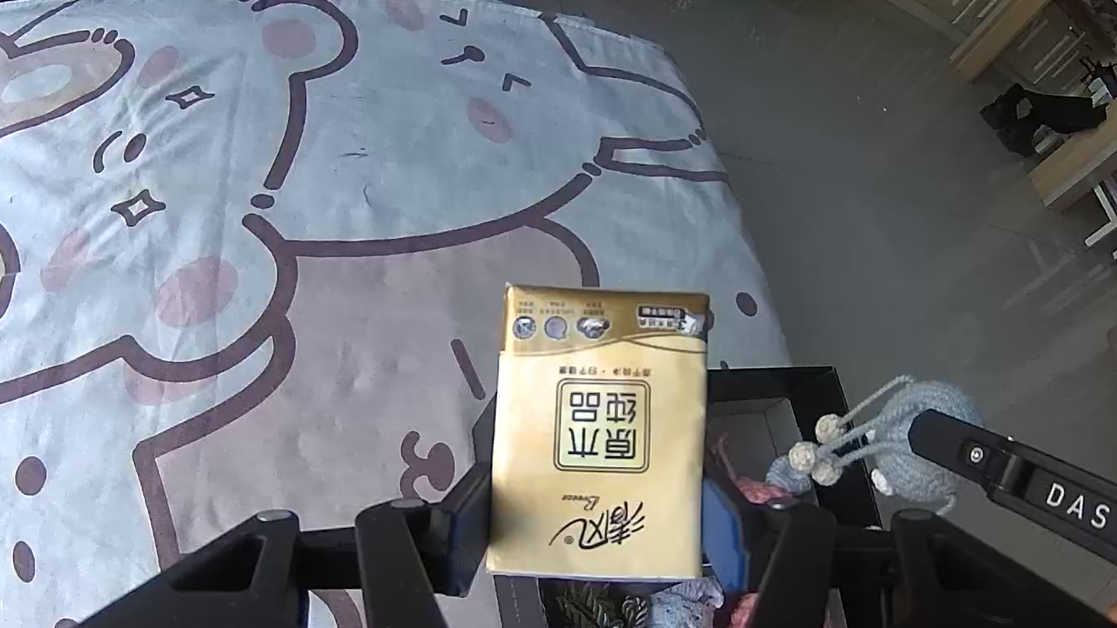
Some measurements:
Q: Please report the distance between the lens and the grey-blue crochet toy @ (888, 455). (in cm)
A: 21.5
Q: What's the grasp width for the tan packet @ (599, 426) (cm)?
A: 5.0
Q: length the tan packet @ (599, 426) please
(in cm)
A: 7.1
